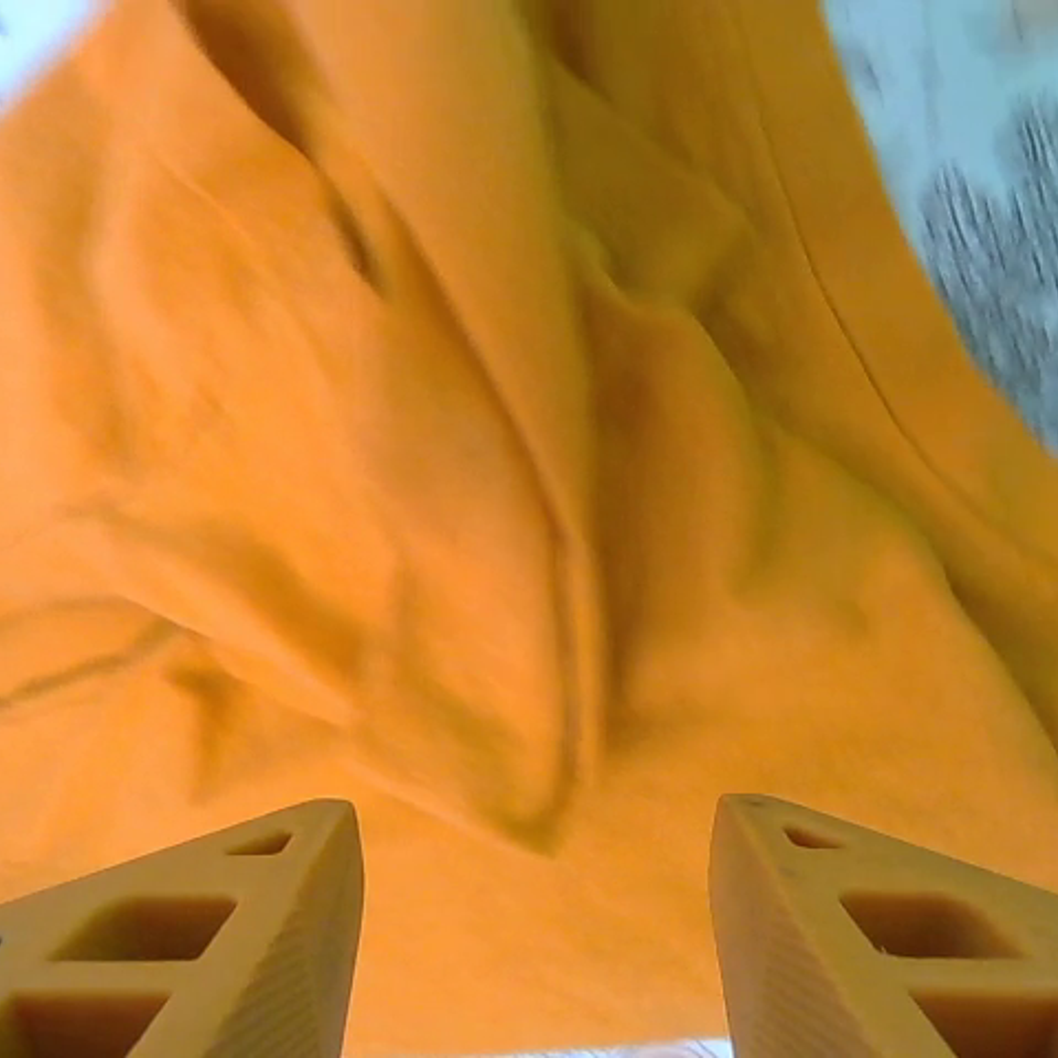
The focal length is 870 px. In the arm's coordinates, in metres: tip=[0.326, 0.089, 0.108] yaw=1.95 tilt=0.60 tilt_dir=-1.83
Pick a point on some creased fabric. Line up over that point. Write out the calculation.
Creased fabric: at (486, 441)
Going straight down, the gripper lands at: (736, 666)
Error right in the image ≈ -0.040 m
Error up in the image ≈ 0.042 m
Image right, in the arm's axes = (cos(yaw), sin(yaw)) = (cos(1.95), sin(1.95)) = (-0.370, 0.929)
Image up, in the arm's axes = (-sin(yaw), cos(yaw)) = (-0.929, -0.370)
Move = error right * image right + error up * image up = -0.040 * (-0.370, 0.929) + 0.042 * (-0.929, -0.370) = (-0.024, -0.053) m
New position = tip + move = (0.326, 0.089) + (-0.024, -0.053) = (0.302, 0.036) m
Length of the move = sqrt((-0.024)^2 + (-0.053)^2) = 0.058 m
Lined up before moving (within 0.02 m)? 0.058 >= 0.02, so no
